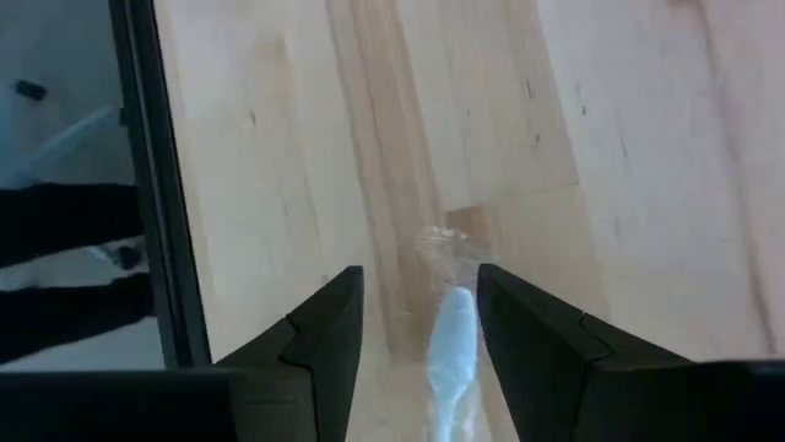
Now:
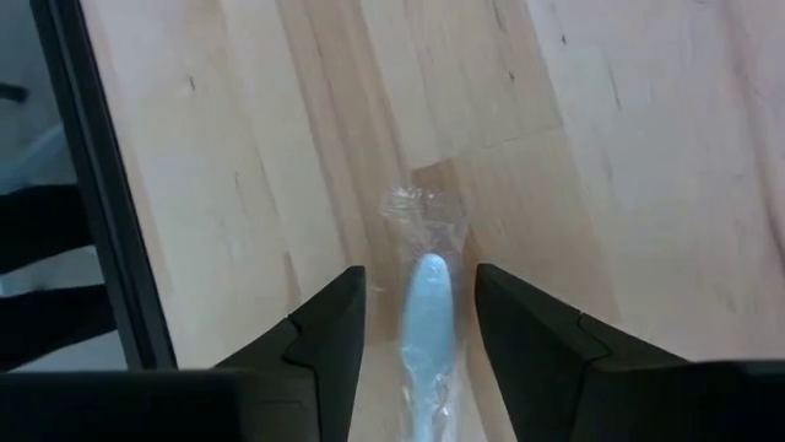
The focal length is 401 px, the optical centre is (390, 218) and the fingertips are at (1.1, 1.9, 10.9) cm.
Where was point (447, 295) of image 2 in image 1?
[472, 324]
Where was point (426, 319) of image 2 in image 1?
[451, 343]
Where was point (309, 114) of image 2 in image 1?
[358, 156]
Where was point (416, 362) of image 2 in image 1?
[440, 381]
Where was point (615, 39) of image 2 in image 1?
[629, 114]
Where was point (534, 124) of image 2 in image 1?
[554, 179]
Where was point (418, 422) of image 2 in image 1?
[438, 437]
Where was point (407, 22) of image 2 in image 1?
[451, 86]
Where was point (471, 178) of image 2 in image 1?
[498, 224]
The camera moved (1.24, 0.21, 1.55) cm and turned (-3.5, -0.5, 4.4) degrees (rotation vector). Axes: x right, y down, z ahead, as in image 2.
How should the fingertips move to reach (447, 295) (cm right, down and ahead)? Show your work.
In image 1: (472, 324)
Lens distortion: small
Corrected for the turn = (472, 324) rotated by (3.5, 0.5, -4.4) degrees = (481, 292)
Disparity in x = 481 - 447 = 34 px
Pixels from centre = 481 - 390 = 91 px
Depth = (focal length · move right - pixels from centre · move ahead) / disparity = (401 · 1.24 - 91 · 1.55) / 34 = (497.24 - 141.05) / 34 = 356.19 / 34 = 10.5 cm
Right of the camera = (x - centre x) · depth / focal length = (447 - 390) · 10.5 / 401 = 1.5 cm
Down from the camera = (y - centre y) · depth / focal length = (295 - 218) · 10.5 / 401 = 2.0 cm
Offset = (right, down, depth) - fingertips = (1.5, 2.0, 10.5) - (1.1, 1.9, 10.9) = (0.4, 0.1, -0.4) cm
Would the fingertips close on that exact spot? yes
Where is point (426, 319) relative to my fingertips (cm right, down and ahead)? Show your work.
In image 1: (451, 343)
Lens distortion: small
Corrected for the turn = (451, 343) rotated by (3.5, 0.5, -4.4) degrees = (462, 312)
Disparity in x = 462 - 426 = 36 px
Pixels from centre = 462 - 390 = 72 px
Depth = (focal length · move right - pixels from centre · move ahead) / disparity = (401 · 1.24 - 72 · 1.55) / 36 = (497.24 - 111.6) / 36 = 385.64 / 36 = 10.7 cm
Right of the camera = (x - centre x) · depth / focal length = (426 - 390) · 10.7 / 401 = 1.0 cm
Down from the camera = (y - centre y) · depth / focal length = (319 - 218) · 10.7 / 401 = 2.7 cm
Offset = (right, down, depth) - fingertips = (1.0, 2.7, 10.7) - (1.1, 1.9, 10.9) = (-0.1, 0.8, -0.2) cm
Would the fingertips close on that exact spot? yes
